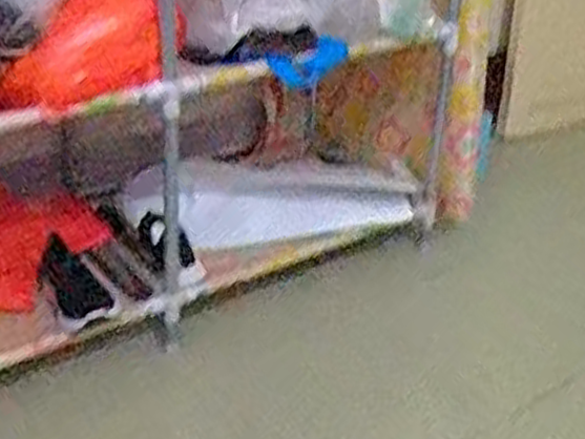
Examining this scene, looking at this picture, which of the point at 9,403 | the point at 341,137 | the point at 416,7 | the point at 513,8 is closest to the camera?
the point at 9,403

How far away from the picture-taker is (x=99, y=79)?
1162 millimetres

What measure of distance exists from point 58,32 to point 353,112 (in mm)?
851

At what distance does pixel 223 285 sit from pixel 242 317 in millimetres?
71

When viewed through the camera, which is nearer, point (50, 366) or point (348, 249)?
point (50, 366)

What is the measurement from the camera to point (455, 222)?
1.794 m

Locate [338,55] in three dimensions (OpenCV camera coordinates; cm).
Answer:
(7.5, -26.6, 134.1)

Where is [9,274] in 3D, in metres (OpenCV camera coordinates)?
(-0.537, 0.105, 1.588)

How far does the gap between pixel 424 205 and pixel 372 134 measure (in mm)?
223

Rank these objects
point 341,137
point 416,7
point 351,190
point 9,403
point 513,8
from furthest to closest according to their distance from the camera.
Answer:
point 513,8, point 341,137, point 351,190, point 416,7, point 9,403

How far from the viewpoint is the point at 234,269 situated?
1.535 metres

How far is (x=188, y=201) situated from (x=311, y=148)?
39.0 centimetres

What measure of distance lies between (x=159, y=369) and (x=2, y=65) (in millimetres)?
581

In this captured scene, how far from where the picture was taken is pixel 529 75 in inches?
89.75

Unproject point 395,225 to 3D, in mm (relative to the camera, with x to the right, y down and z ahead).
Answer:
(211, 12, 1695)

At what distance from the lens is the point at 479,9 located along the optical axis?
1.569 metres

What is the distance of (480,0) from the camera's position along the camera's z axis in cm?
155.8

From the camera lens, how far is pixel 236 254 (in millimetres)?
1554

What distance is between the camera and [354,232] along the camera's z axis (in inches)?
65.35

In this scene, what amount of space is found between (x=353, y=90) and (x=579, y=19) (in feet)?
2.570

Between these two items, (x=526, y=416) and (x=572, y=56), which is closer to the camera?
(x=526, y=416)

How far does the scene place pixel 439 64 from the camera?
164.1 centimetres

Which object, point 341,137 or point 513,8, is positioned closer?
point 341,137
